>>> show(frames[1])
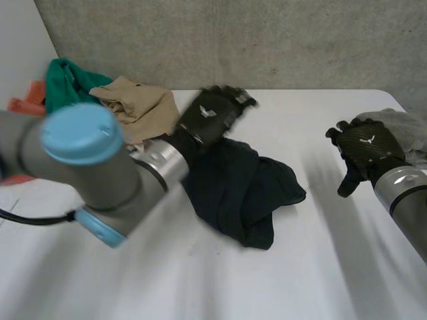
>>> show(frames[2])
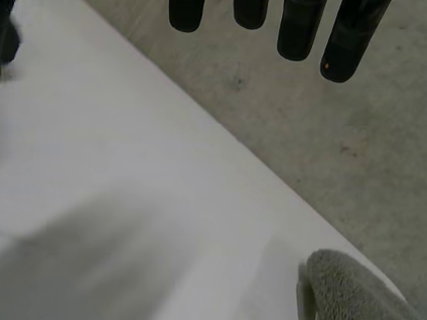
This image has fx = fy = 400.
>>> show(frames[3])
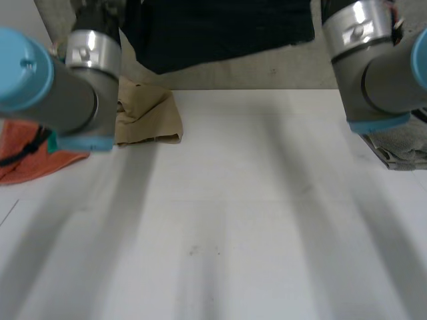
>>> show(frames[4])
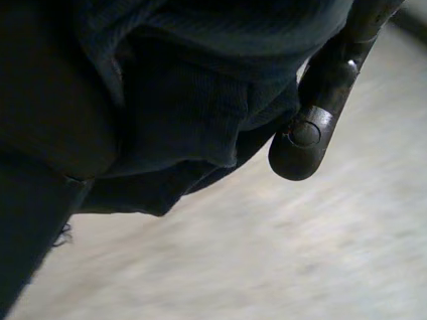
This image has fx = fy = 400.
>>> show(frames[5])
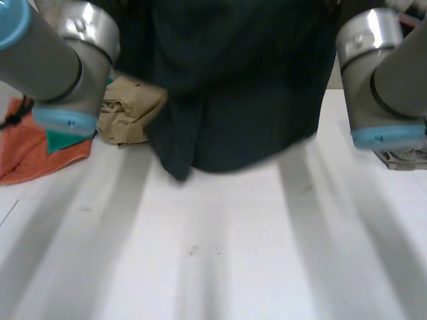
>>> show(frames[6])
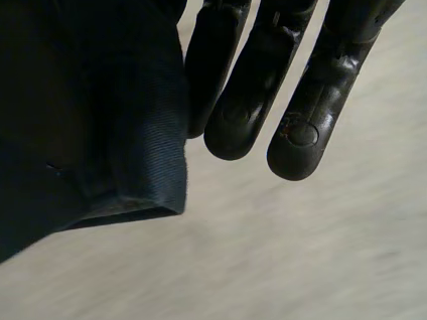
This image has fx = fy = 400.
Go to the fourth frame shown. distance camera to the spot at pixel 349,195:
76.9 cm.
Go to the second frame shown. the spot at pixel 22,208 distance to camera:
24.7 cm.
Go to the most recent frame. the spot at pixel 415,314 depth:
67.9 cm.
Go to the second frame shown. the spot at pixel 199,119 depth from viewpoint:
64.3 cm.
